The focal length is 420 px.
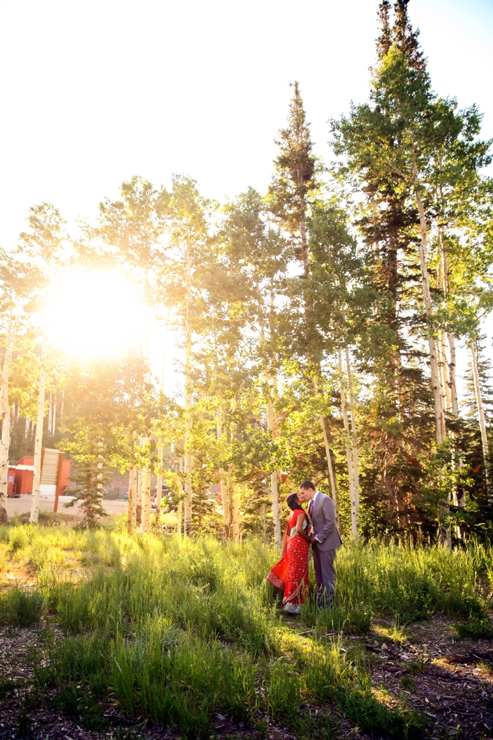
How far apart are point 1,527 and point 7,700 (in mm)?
12420

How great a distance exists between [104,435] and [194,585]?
30.3ft

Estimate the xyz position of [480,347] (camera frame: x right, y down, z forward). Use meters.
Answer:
(15.62, -1.49, 27.95)

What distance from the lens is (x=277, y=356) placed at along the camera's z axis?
613 inches

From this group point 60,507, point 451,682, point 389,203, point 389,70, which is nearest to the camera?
point 451,682

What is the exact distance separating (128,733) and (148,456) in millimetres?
12020

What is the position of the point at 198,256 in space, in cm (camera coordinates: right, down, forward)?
(-203, -484, 1780)

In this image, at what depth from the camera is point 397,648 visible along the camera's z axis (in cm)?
464

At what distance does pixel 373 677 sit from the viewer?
3891 mm

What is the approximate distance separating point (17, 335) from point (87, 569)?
1365 cm

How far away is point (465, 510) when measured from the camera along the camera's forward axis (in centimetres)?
1084

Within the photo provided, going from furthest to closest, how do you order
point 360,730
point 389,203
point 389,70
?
point 389,203 → point 389,70 → point 360,730

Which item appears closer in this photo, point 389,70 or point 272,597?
point 272,597

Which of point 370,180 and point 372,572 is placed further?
point 370,180

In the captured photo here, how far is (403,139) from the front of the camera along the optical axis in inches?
567

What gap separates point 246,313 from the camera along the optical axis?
15719mm

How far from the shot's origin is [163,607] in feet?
18.0

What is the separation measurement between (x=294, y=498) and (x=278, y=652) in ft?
7.34

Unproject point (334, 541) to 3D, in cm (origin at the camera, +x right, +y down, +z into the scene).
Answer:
(128, 250, 609)

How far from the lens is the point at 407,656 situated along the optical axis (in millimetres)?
4426

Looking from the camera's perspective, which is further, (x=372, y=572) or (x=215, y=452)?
(x=215, y=452)

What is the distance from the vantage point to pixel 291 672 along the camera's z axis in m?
3.65

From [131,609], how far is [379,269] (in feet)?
48.5
